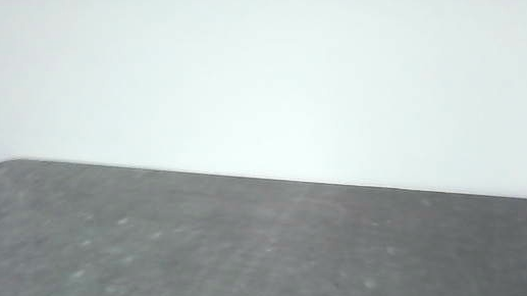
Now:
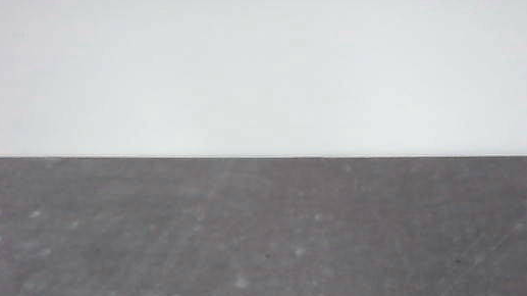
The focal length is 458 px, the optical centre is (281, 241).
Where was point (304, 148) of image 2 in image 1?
[381, 178]
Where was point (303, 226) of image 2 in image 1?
[374, 257]
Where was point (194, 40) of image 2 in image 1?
[283, 68]
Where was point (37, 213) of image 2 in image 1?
[123, 221]
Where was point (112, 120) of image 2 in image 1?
[199, 139]
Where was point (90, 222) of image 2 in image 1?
[170, 234]
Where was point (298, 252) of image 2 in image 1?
[367, 284]
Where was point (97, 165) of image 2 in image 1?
[180, 180]
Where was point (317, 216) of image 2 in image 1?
[390, 249]
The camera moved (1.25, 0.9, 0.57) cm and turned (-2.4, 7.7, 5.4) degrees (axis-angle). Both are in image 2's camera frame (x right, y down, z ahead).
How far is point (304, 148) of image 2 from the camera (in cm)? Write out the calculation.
Match in image 1: (381, 178)
Lens distortion: small
With the camera's turn undone = (381, 178) rotated by (2.4, -7.7, -5.4) degrees = (311, 154)
Parallax in x = 311 − 304 = 7 px, too small to triangulate
Estimated depth ≈ 79.6 cm
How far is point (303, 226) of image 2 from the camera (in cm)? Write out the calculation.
Match in image 1: (374, 257)
Lens distortion: small
With the camera's turn undone = (374, 257) rotated by (2.4, -7.7, -5.4) degrees = (311, 232)
Parallax in x = 311 − 303 = 8 px, too small to triangulate
Estimated depth ≈ 62.2 cm
